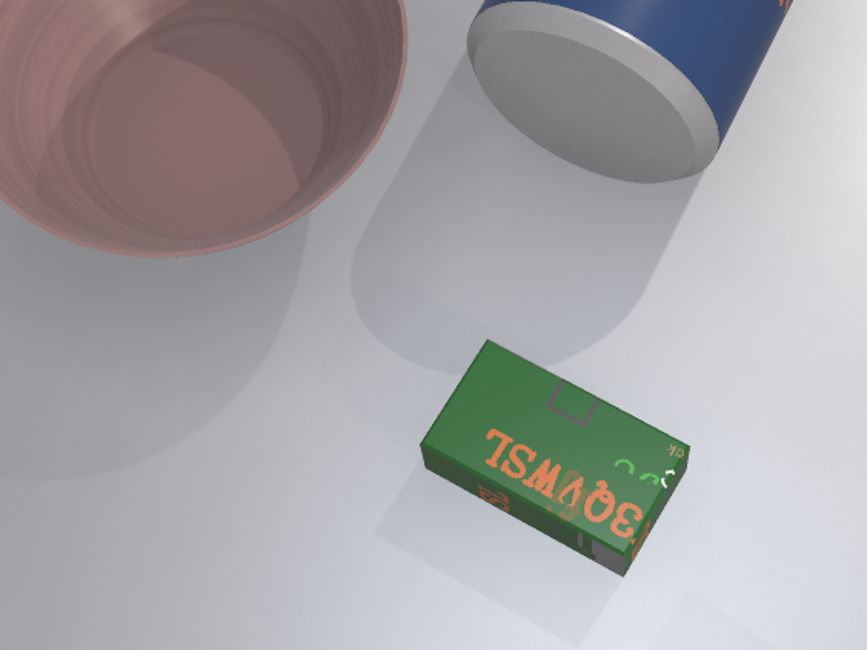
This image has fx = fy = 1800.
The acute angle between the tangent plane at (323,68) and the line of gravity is 35°.
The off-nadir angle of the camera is 24°.
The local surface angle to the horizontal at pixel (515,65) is 90°.
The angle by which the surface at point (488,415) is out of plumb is 90°.
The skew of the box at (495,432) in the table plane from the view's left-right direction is 31°.
